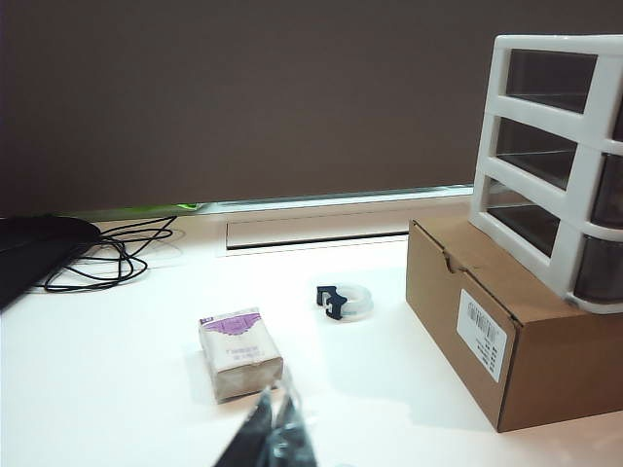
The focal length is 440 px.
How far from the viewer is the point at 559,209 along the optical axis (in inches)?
11.15

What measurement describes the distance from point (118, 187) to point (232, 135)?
187 mm

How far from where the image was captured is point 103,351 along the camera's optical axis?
0.386 metres

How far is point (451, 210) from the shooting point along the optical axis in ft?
2.252

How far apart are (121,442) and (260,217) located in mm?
407

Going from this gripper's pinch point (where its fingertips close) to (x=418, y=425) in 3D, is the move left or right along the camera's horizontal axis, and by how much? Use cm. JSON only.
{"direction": "right", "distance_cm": 7.8}

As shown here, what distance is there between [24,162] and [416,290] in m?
0.572

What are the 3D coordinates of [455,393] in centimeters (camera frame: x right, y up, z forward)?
(10.2, -12.0, 33.6)

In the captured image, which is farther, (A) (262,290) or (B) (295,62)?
(B) (295,62)

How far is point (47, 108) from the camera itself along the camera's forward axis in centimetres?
60.3

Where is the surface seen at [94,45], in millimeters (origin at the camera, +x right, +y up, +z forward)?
(-292, 246, 576)

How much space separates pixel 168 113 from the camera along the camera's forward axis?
624 mm

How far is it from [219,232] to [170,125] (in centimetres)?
16.9

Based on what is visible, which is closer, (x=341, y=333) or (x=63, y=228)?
(x=341, y=333)

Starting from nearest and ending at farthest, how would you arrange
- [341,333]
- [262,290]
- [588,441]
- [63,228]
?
[588,441]
[341,333]
[262,290]
[63,228]

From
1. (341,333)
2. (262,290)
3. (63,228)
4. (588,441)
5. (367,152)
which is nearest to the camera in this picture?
(588,441)

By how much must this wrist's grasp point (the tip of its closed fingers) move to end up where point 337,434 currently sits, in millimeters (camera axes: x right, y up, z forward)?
(21, -99, 208)

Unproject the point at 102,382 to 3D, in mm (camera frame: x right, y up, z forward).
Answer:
(-172, -117, 351)

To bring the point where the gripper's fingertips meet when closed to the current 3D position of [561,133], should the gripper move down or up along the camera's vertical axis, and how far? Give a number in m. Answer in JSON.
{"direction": "up", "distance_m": 0.101}

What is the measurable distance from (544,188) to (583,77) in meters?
0.071

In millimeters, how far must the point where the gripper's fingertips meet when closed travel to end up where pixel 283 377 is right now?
271

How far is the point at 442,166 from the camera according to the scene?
0.709 m

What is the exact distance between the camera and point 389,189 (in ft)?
2.339

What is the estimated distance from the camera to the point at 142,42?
58.2cm

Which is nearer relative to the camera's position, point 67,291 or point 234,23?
point 67,291

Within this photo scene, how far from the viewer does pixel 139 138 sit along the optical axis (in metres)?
0.634

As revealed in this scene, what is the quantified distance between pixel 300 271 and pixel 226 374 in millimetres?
203
